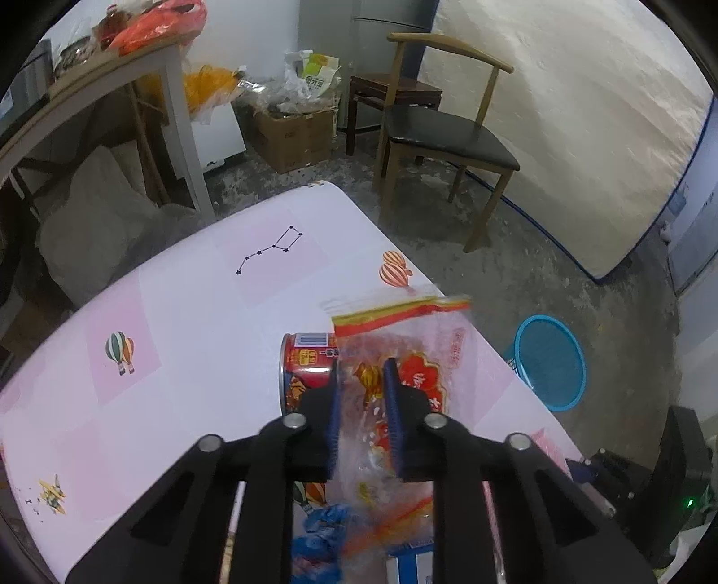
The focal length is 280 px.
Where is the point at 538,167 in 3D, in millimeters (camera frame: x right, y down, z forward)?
(841, -637, 973)

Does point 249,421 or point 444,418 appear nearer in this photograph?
point 444,418

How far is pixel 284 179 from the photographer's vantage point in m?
1.120

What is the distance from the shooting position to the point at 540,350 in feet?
2.177

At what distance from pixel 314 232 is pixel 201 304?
0.141 metres

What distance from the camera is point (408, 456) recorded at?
2.69 inches

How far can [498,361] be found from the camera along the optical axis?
0.238 metres

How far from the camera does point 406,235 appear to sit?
3.258 feet

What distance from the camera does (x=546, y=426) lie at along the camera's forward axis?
0.665ft

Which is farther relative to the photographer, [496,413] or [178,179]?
[178,179]

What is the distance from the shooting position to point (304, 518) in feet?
0.484

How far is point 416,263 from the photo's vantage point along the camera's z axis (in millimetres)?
923

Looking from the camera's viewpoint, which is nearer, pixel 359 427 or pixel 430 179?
pixel 359 427

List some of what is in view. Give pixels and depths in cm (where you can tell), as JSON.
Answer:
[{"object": "side table", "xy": [112, 77]}, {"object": "red can", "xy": [308, 360], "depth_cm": 15.6}, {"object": "cardboard box", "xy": [292, 135], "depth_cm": 102.4}, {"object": "pink-white table", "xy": [180, 315], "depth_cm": 22.6}, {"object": "wooden chair", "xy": [444, 130], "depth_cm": 68.3}]

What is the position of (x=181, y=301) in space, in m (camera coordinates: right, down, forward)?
(-0.176, -0.003, 0.233)

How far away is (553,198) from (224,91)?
169.5cm

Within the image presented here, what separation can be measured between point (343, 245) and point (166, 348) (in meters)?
0.207

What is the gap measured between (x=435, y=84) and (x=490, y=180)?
62.6 cm
